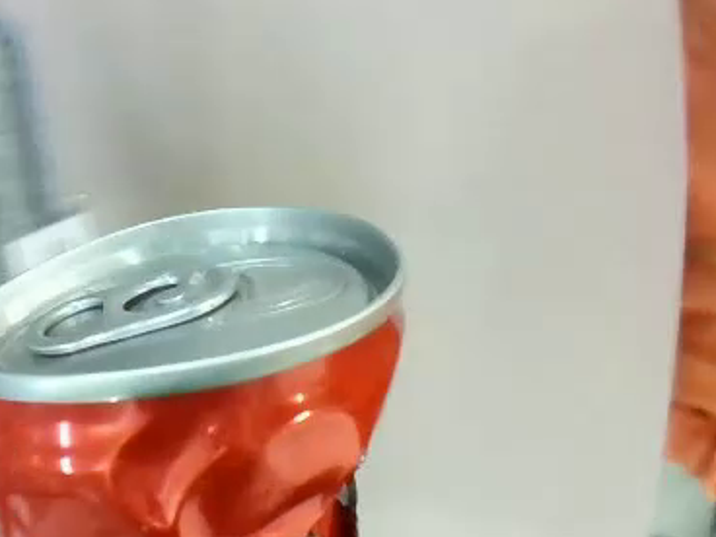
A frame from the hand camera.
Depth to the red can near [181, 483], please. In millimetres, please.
about 79 millimetres
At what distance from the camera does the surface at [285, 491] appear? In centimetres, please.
about 8.7 centimetres
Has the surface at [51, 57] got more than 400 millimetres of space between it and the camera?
no
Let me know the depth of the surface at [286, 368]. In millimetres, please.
about 86 millimetres
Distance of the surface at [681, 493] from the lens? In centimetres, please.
about 164.4 centimetres
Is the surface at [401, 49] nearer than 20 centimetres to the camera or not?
no
